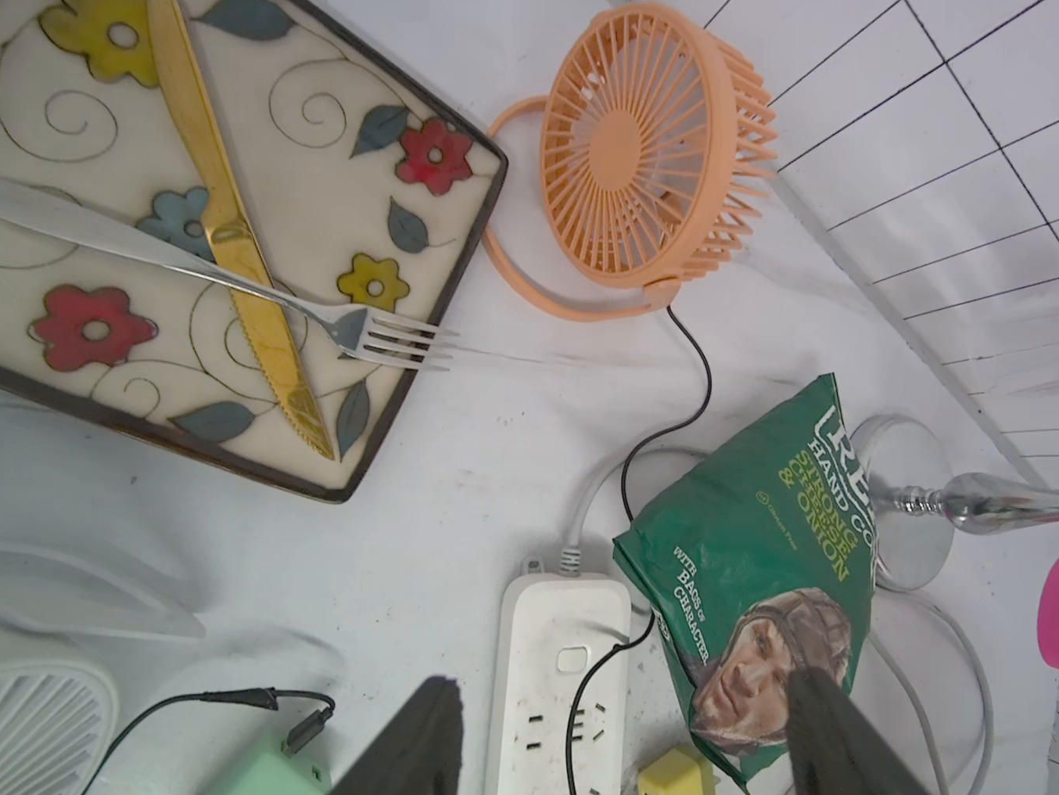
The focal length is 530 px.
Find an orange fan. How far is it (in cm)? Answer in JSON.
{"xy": [660, 132], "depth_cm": 26.4}
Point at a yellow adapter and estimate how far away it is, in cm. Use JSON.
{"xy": [676, 781], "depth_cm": 32.9}
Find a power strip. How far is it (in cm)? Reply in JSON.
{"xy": [566, 618], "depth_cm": 30.0}
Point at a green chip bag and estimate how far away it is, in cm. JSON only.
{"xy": [744, 553], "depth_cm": 29.4}
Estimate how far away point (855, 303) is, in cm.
49.7
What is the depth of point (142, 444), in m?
0.235
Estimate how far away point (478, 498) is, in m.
0.307
